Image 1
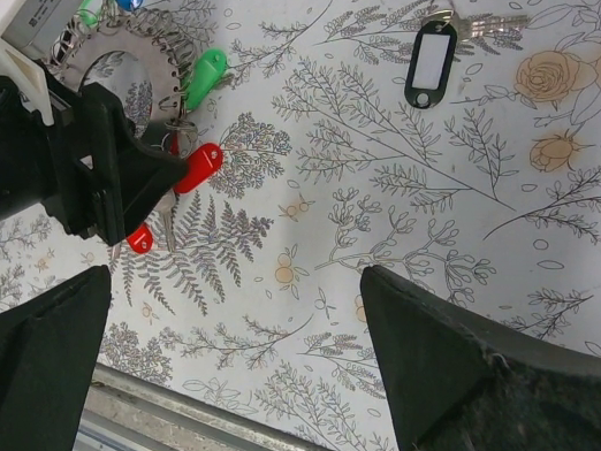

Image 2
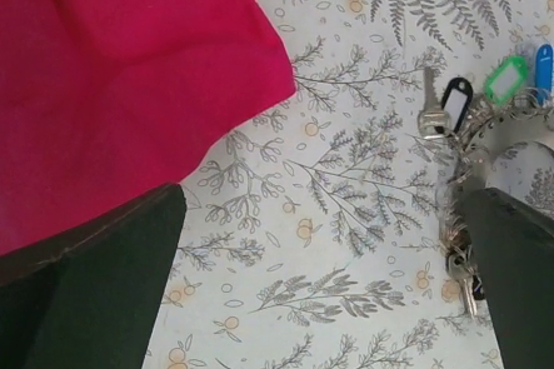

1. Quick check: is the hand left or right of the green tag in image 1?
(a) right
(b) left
(a)
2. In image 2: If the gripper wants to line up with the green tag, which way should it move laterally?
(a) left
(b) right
(b)
